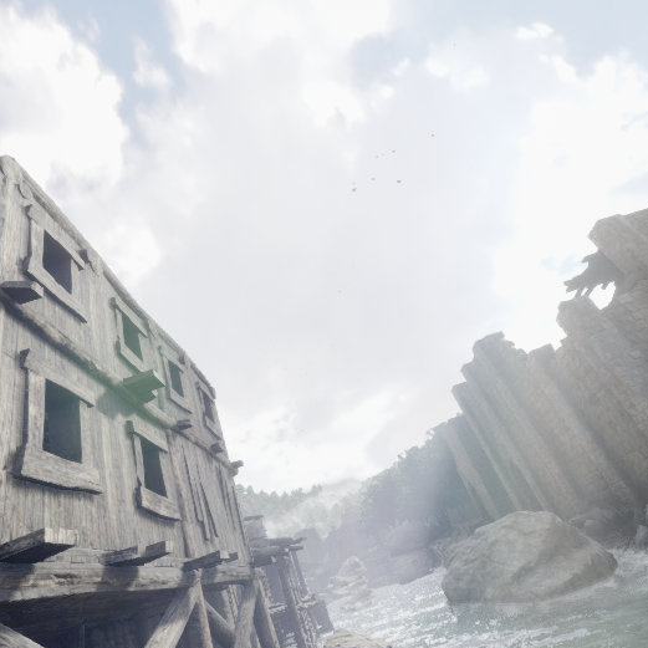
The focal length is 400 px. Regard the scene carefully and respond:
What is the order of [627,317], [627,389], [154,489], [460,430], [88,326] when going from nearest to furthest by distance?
[88,326] < [154,489] < [627,389] < [627,317] < [460,430]

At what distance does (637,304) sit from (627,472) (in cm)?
830

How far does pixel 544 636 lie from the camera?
1390cm

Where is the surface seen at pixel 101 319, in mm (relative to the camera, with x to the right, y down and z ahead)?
(-4009, -78, 6857)

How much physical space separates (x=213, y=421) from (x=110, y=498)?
6.98 metres

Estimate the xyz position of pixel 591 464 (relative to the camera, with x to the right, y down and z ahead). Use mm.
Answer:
(14821, 7911, 23289)

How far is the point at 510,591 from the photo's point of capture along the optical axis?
16.1m

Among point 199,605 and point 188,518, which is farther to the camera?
point 188,518

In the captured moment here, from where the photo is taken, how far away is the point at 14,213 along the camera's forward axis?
529cm

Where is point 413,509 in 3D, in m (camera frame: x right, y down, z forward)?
(14.39, 30.60, 66.25)

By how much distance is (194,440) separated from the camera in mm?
9143

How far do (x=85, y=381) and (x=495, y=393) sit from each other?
31.3 metres

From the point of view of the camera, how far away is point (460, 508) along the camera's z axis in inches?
3145

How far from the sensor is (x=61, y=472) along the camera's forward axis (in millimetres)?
4080

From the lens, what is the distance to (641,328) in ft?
64.3

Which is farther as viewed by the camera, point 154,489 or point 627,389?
point 627,389

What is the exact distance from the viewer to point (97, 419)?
5399 mm

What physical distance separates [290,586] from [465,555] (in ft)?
29.1

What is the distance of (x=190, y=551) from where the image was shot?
22.0 feet

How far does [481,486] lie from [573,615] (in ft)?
92.5

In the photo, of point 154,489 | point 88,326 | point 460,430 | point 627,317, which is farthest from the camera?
point 460,430

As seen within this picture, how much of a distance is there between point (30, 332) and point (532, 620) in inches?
731

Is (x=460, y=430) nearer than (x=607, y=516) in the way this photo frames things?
No
